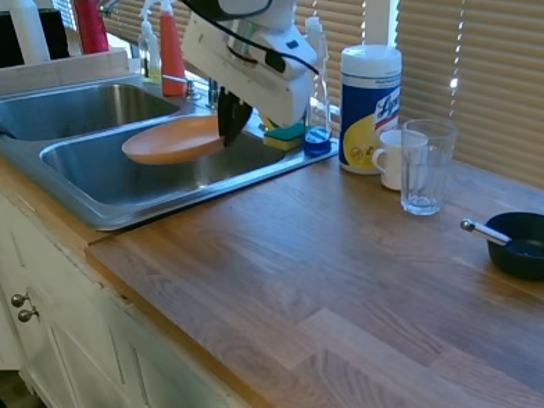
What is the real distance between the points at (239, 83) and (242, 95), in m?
0.02
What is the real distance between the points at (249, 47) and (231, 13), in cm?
9.3
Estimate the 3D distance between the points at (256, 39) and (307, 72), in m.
0.08
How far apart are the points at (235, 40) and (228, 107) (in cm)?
12.3
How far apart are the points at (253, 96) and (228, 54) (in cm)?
6.4
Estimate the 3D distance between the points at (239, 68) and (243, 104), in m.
0.05
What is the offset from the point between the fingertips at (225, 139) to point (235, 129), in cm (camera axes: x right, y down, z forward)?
2.0, -0.9, -2.7
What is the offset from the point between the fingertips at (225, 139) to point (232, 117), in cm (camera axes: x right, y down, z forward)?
1.9, -2.3, -4.6
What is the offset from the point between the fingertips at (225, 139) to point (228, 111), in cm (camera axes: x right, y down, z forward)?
1.3, -3.1, -4.6
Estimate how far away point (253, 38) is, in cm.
68.1
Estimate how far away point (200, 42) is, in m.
0.76
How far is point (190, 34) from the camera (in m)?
0.76
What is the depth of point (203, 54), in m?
0.77
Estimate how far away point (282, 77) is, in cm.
70.4
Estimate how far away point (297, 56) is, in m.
0.70
